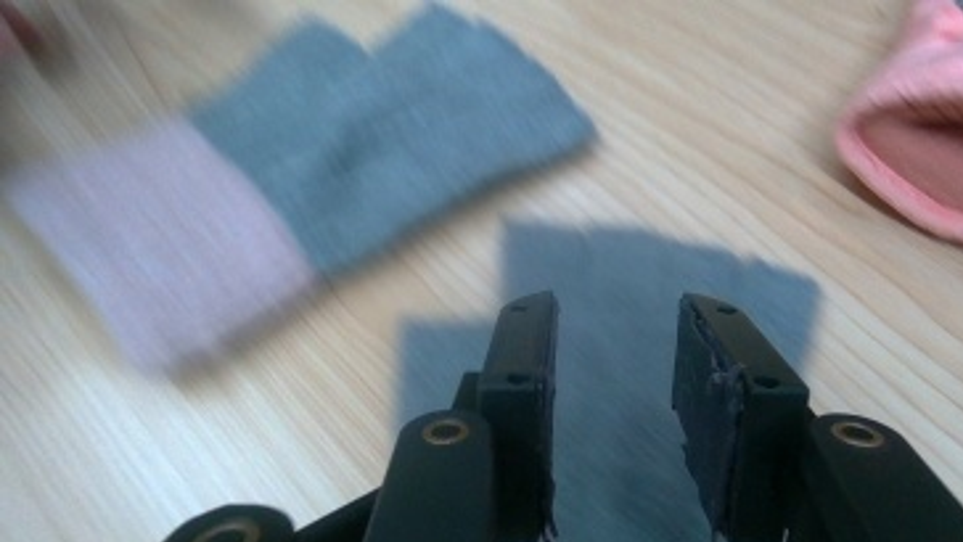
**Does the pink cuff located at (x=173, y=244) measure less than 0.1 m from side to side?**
Yes.

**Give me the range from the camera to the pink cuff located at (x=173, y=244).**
About 161 mm.

